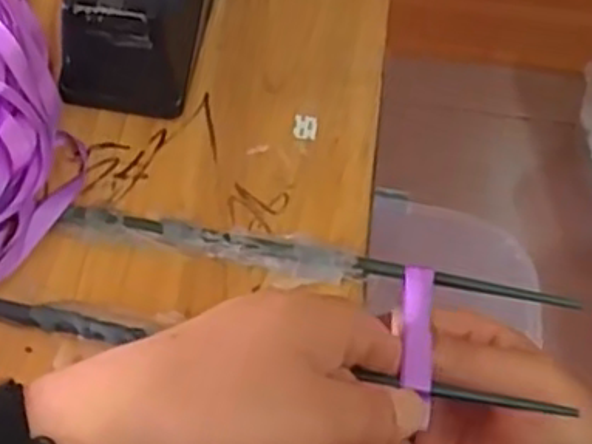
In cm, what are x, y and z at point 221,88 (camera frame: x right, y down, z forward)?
(-3.6, -6.4, 41.0)

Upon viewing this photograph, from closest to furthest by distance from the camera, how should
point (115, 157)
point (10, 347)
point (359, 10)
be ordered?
1. point (10, 347)
2. point (115, 157)
3. point (359, 10)

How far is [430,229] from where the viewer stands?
919mm

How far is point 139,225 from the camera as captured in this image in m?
0.367

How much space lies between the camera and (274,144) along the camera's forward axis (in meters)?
0.400

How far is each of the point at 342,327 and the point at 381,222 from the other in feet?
2.016

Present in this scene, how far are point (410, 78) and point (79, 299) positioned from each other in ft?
3.438

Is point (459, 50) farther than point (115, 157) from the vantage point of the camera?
Yes

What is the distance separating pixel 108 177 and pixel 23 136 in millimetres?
45

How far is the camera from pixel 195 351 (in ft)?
0.886

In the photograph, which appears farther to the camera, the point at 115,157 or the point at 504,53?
the point at 504,53

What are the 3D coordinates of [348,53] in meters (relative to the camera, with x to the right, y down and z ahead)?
(0.025, -0.083, 0.427)

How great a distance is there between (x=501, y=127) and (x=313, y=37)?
3.198 feet

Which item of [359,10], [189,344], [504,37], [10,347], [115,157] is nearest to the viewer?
[189,344]

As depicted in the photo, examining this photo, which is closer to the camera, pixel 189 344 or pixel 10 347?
pixel 189 344

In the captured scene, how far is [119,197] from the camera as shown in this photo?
0.381 m

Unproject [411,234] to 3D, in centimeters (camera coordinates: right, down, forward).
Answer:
(11.6, 1.1, 92.1)

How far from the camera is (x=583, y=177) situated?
4.281 ft

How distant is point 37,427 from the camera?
0.253 m

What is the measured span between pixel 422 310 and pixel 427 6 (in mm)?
965

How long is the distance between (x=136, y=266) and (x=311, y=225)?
0.078 m

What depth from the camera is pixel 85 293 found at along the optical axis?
36.1cm

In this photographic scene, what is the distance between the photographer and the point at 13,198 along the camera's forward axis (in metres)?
0.352
